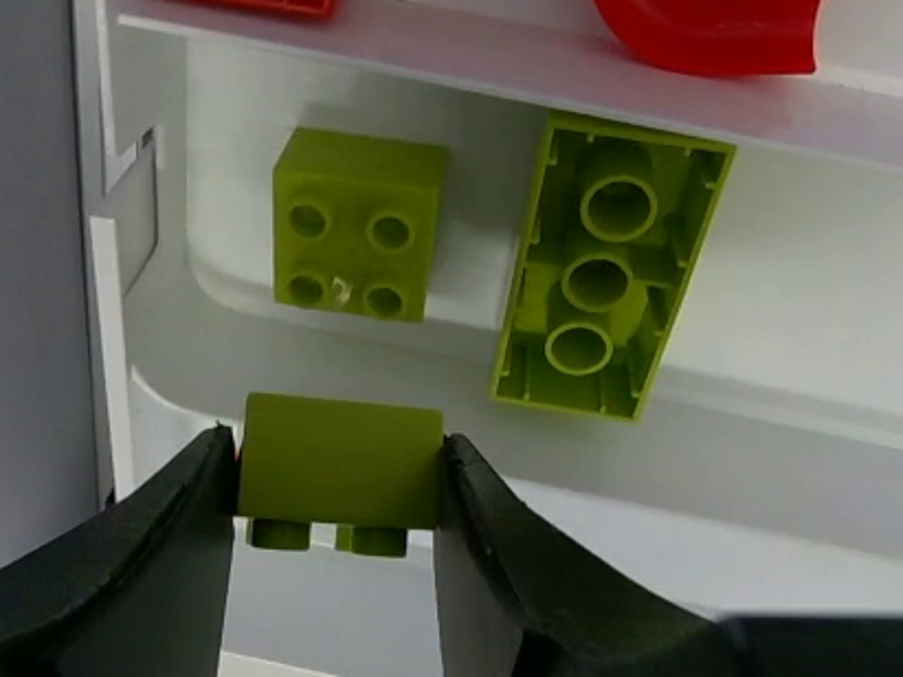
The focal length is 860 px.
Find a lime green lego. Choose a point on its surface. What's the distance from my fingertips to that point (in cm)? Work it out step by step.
Where the fingertips would meet: pixel (336, 446), depth ≈ 14.9 cm
Lime green lego: pixel (625, 196), depth ≈ 15.6 cm
Ahead = object depth - fingertip depth = 15.6 - 14.9 = 0.7 cm
Right of the fingertips ≈ 5.2 cm
Down from the fingertips ≈ -4.4 cm
Straight-line distance = √(ahead² + right² + down²) = √(0.7² + 5.2² + (-4.4)²) = 6.8 cm
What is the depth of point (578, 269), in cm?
16.6
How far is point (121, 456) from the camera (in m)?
0.19
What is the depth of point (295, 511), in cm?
13.4
